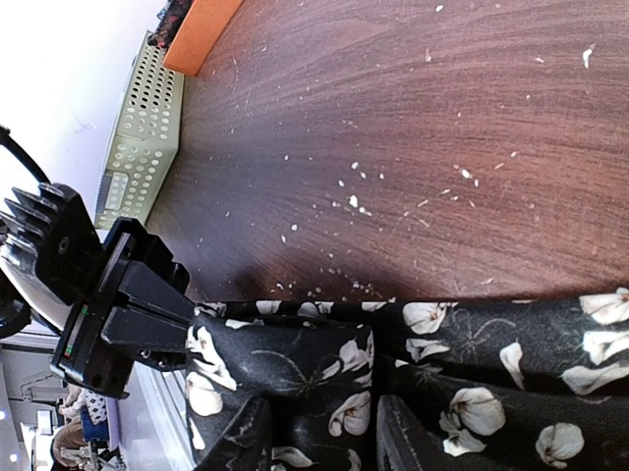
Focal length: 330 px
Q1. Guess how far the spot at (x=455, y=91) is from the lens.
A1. Its depth is about 103 mm.

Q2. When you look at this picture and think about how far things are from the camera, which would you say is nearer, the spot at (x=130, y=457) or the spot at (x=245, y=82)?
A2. Going with the spot at (x=245, y=82).

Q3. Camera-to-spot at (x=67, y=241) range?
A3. Approximately 113 mm.

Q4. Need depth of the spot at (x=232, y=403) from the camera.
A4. Its depth is about 93 mm.

